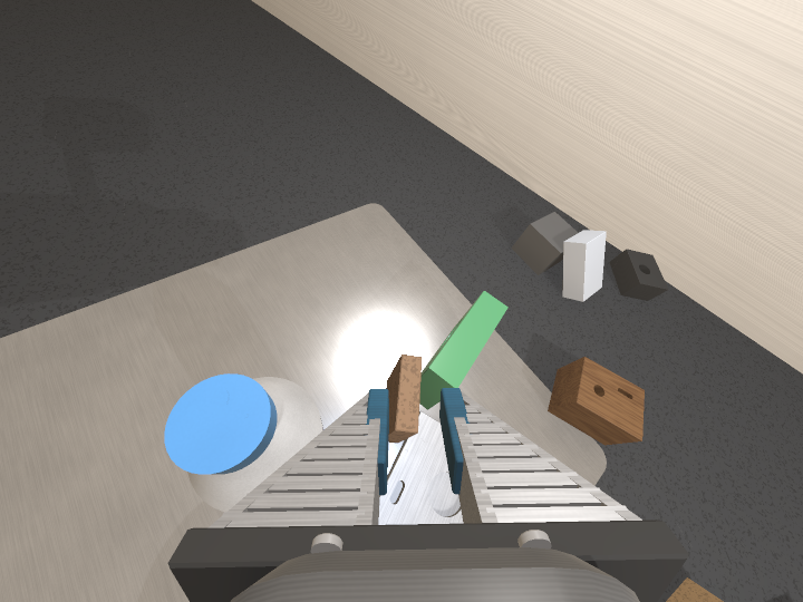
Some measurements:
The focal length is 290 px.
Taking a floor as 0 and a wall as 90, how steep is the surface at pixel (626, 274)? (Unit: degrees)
90°.
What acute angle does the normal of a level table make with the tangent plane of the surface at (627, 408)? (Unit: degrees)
90°.
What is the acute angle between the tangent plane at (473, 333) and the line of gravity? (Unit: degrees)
90°.
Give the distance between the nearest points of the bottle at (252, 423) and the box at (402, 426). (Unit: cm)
5 centimeters.
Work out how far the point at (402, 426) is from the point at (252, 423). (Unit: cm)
12 centimeters.
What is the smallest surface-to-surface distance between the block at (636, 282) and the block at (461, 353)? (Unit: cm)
26 centimeters.
